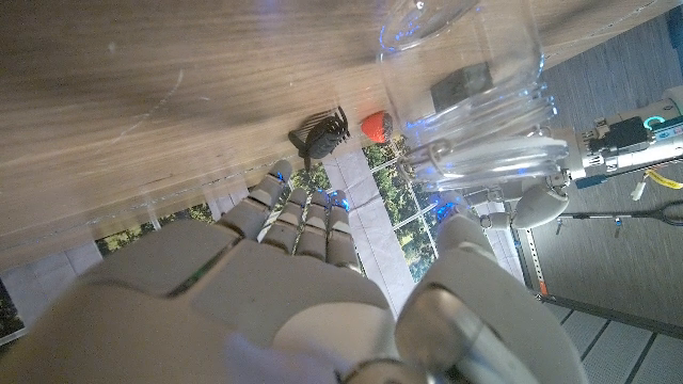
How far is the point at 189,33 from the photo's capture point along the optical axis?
0.089m

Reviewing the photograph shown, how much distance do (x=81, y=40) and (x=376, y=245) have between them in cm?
74.6

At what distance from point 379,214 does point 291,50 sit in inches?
27.20

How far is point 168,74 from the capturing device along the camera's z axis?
0.346ft

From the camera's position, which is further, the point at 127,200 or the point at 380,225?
the point at 380,225

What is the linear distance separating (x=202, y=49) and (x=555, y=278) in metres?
2.469

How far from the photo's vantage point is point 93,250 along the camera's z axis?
0.522m

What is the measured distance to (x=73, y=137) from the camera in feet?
0.405

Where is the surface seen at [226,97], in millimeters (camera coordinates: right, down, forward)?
(-72, -57, 144)

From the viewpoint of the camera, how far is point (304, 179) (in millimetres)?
706

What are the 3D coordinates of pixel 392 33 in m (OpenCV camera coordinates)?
(0.028, -0.092, 0.142)

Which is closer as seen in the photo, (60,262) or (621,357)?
(60,262)

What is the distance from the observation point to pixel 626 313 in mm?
1480

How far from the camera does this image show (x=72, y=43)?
0.249 feet

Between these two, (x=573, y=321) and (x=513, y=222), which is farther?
(x=573, y=321)

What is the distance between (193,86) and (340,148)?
46.9cm

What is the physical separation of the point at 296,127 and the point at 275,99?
0.285 feet

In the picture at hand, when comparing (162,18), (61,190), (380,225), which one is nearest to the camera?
(162,18)

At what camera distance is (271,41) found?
110mm

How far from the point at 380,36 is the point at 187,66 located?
106 millimetres

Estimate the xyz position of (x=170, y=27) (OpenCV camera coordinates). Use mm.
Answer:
(-61, -56, 84)

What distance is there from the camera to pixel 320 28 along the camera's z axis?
0.115m

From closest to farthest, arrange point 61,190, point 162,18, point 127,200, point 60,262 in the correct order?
1. point 162,18
2. point 61,190
3. point 127,200
4. point 60,262
